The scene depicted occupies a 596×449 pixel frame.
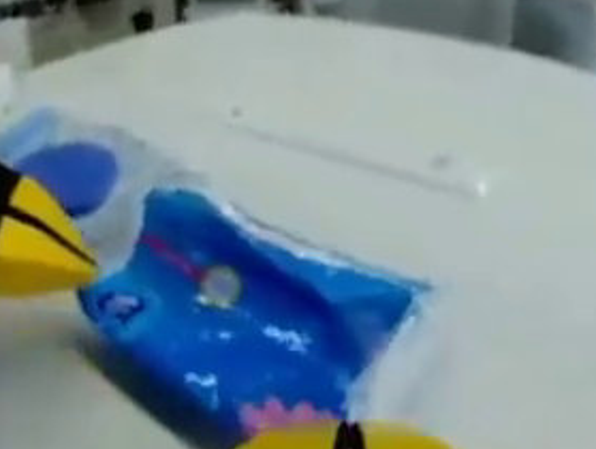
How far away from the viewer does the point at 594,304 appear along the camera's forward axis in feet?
0.658

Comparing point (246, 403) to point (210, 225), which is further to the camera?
point (210, 225)

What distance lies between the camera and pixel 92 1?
14.894 ft

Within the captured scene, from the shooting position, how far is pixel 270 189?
0.301m

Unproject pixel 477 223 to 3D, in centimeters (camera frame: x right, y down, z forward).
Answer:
(11.1, -0.1, 26.5)

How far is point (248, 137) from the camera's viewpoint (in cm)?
37.4

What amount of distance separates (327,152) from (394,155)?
0.052 meters

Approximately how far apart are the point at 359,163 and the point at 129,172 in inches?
6.61

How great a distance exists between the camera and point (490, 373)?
0.173 metres

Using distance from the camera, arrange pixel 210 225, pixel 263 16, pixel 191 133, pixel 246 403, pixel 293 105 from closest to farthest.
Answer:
pixel 246 403 → pixel 210 225 → pixel 191 133 → pixel 293 105 → pixel 263 16

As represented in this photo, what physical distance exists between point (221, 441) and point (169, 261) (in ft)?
0.248

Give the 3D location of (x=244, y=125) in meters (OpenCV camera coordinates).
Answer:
(-0.048, -0.088, 0.397)

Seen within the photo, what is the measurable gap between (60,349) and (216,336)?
0.277ft

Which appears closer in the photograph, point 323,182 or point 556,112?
point 323,182

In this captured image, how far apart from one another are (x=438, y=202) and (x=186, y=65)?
442 millimetres

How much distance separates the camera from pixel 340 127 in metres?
0.391

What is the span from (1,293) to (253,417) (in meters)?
0.103

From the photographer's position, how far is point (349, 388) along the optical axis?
0.461 ft

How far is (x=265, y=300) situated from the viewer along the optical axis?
0.173m

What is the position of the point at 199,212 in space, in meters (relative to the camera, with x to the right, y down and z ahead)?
(-0.041, -0.005, 0.185)

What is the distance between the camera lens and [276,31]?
2.631ft

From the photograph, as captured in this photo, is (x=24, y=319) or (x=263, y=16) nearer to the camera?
(x=24, y=319)

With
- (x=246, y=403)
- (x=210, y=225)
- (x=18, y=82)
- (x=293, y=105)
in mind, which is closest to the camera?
(x=246, y=403)
